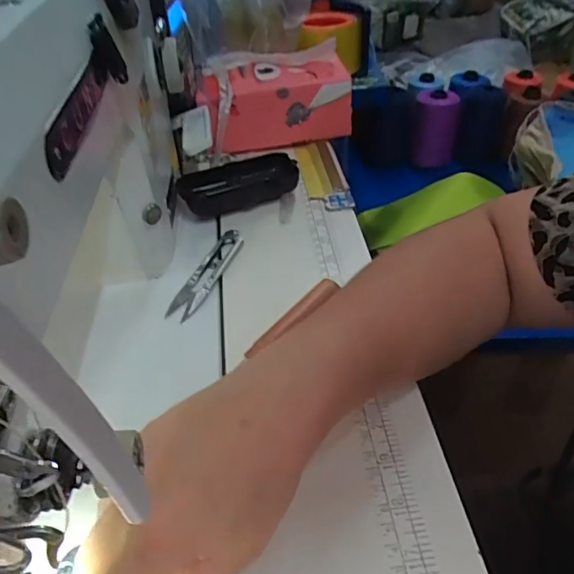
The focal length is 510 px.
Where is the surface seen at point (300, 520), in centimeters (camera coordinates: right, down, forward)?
(0.7, 12.1, 26.4)

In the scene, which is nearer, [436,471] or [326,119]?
[436,471]

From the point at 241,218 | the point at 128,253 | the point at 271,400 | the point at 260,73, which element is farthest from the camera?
the point at 260,73

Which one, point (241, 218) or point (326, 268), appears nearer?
point (326, 268)

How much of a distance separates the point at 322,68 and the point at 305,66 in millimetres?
21

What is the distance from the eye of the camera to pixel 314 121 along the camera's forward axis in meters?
0.553

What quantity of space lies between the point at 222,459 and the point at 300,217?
284 millimetres

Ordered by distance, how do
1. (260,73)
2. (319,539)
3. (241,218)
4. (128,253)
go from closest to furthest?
(319,539) < (128,253) < (241,218) < (260,73)

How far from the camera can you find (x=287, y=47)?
555 millimetres

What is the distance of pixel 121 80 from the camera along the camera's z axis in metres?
0.276

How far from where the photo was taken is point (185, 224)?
45.6cm

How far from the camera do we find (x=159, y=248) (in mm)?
395

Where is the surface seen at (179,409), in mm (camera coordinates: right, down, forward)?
(-50, 57, 237)

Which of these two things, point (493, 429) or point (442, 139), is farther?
point (442, 139)

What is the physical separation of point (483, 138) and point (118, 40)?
0.687m

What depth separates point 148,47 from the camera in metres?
0.391

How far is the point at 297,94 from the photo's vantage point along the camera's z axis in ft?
1.719

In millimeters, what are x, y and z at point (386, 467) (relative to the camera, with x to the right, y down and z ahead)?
(55, 100, 282)

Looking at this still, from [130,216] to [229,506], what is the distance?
0.739 ft

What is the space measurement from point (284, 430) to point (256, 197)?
30.6 cm

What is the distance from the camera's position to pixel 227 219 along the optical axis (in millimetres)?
460

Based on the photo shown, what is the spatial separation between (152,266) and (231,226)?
85 millimetres

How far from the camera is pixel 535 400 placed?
0.629 metres
